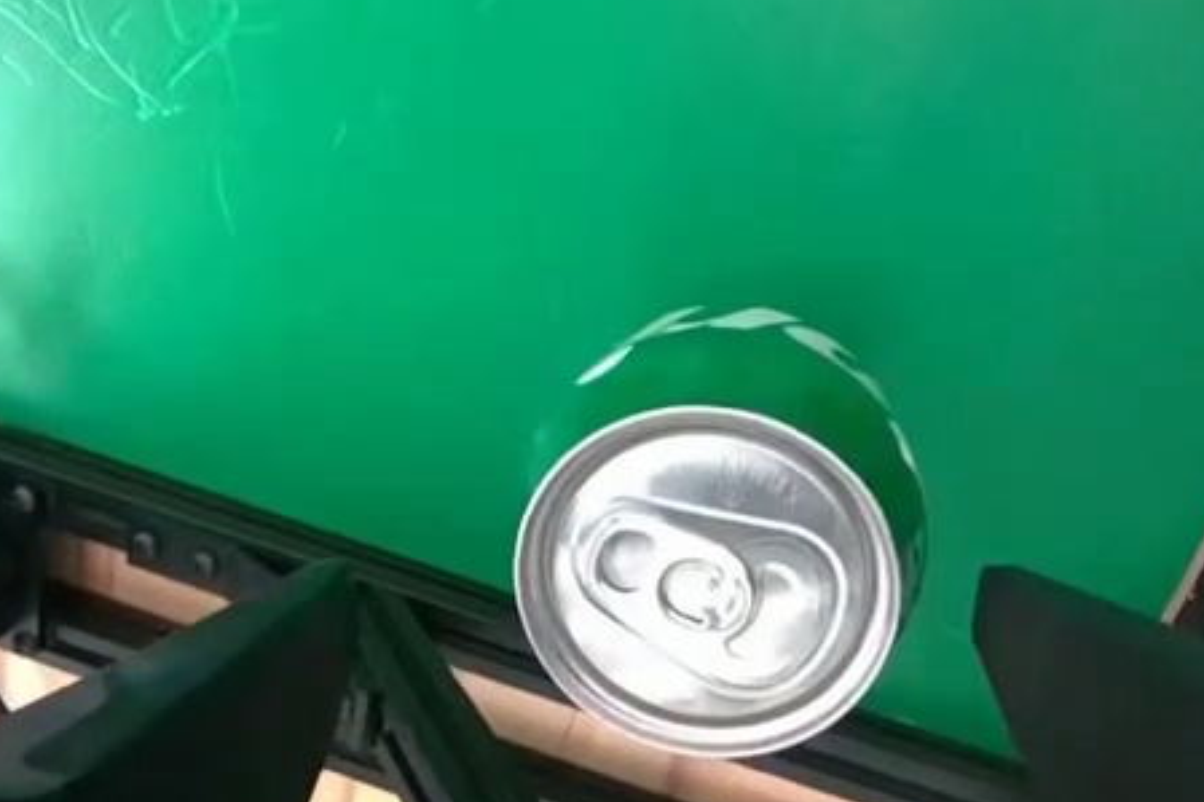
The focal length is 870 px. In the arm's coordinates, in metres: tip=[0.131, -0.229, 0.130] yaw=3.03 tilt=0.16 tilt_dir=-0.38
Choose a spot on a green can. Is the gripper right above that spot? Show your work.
Green can: pixel (722, 537)
Going straight down, the gripper lands at: (673, 579)
Error right in the picture ≈ 0.006 m
Error up in the picture ≈ 0.007 m
Picture right, in the arm's axes = (cos(yaw), sin(yaw)) = (cos(3.03), sin(3.03)) = (-0.994, 0.111)
Picture up, in the arm's axes = (-sin(yaw), cos(yaw)) = (-0.111, -0.994)
Move = error right × picture right + error up × picture up = 0.006 × (-0.994, 0.111) + 0.007 × (-0.111, -0.994) = (-0.007, -0.006) m
New position = tip + move = (0.131, -0.229) + (-0.007, -0.006) = (0.124, -0.235) m
Length of the move = √((-0.007)² + (-0.006)²) = 0.009 m
Lined up (within 0.02 m)? 0.009 < 0.02, so yes
